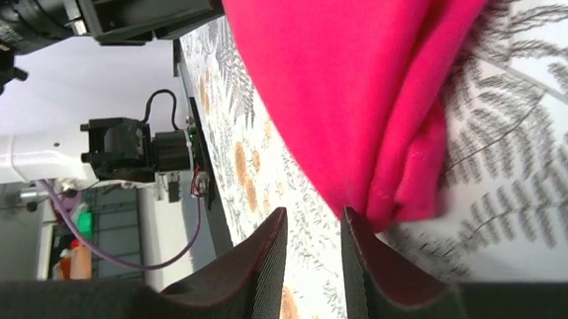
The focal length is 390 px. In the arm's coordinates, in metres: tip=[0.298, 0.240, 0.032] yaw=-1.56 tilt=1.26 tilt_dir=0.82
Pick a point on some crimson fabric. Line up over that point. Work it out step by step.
Crimson fabric: at (350, 16)
Going straight down, the gripper lands at: (364, 207)
Offset right in the picture ≈ 0.029 m (as if seen from straight overhead; perspective puts the point's pixel left of the landing spot)
Offset up in the picture ≈ 0.067 m
Picture right, in the arm's axes = (cos(yaw), sin(yaw)) = (cos(-1.56), sin(-1.56)) = (0.011, -1.000)
Picture up, in the arm's axes = (-sin(yaw), cos(yaw)) = (1.000, 0.011)
Move = offset right × picture right + offset up × picture up = 0.029 × (0.011, -1.000) + 0.067 × (1.000, 0.011) = (0.067, -0.028) m
Goal = tip + move = (0.298, 0.240) + (0.067, -0.028) = (0.365, 0.212) m
Distance to move = √(0.067² + (-0.028)²) = 0.073 m
Lined up to begin with (within 0.02 m)? 0.073 ≥ 0.02, so no
